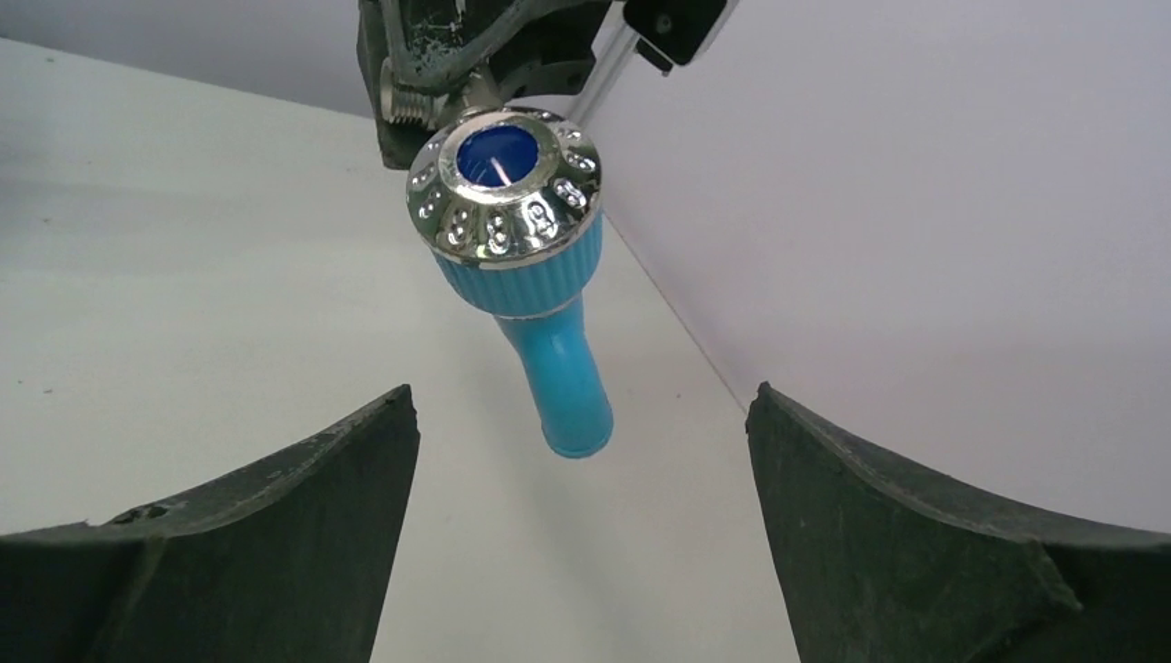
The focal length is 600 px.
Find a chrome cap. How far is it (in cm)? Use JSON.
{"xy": [497, 217], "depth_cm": 10.2}
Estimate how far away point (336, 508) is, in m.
0.10
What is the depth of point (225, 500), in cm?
8.0
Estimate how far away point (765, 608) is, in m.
0.55
